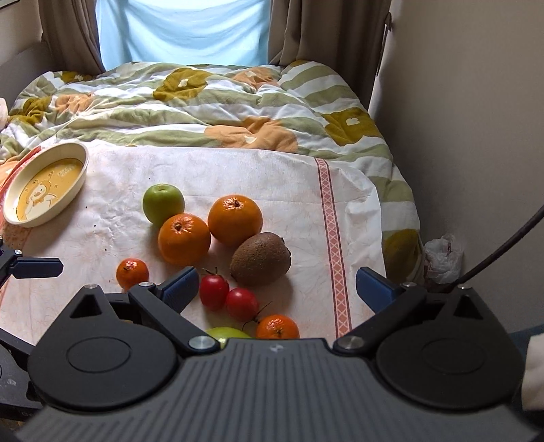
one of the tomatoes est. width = 3.3 centimetres
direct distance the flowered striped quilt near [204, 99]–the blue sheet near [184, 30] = 81.6 centimetres
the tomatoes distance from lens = 22.1 centimetres
